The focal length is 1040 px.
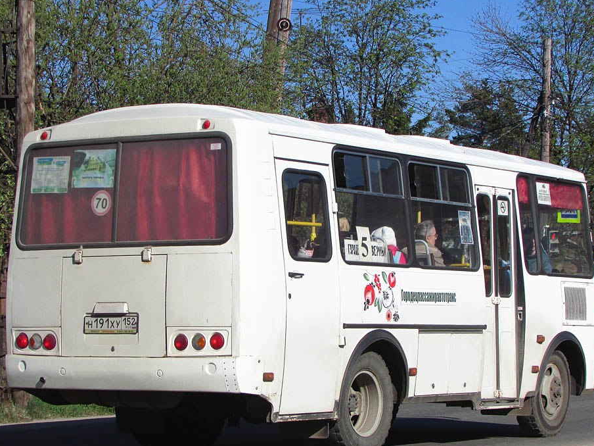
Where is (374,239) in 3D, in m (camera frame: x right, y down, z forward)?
(0.73, 0.16, 9.79)

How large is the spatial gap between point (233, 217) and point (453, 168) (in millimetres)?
3535

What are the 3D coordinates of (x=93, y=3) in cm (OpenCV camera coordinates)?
(-333, -359, 1714)

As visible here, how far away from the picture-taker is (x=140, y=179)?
29.0 ft

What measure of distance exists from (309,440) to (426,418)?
19.1 feet

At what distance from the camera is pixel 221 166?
335 inches

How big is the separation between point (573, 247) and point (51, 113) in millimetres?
8676

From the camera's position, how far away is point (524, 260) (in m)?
12.0

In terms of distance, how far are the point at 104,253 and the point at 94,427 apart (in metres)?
4.56

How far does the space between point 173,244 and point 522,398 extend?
5097mm

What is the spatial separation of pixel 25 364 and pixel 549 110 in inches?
867

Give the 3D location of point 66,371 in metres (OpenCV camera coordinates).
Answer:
(-1.95, 1.25, 8.77)

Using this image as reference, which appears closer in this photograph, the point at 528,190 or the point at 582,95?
the point at 528,190

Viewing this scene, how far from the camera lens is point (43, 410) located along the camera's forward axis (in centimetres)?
1441

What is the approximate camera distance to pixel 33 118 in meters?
14.0

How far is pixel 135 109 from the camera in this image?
30.5 feet

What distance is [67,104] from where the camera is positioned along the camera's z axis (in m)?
16.9

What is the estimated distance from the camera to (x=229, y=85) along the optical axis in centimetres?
1839

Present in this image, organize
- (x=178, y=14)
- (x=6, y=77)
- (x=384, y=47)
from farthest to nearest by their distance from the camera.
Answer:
(x=384, y=47) > (x=178, y=14) > (x=6, y=77)

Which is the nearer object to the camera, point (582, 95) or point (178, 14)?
point (178, 14)

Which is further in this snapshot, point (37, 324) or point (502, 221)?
point (502, 221)

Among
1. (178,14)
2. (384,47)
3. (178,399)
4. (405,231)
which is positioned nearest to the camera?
(178,399)

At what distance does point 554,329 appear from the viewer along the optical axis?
12.3m
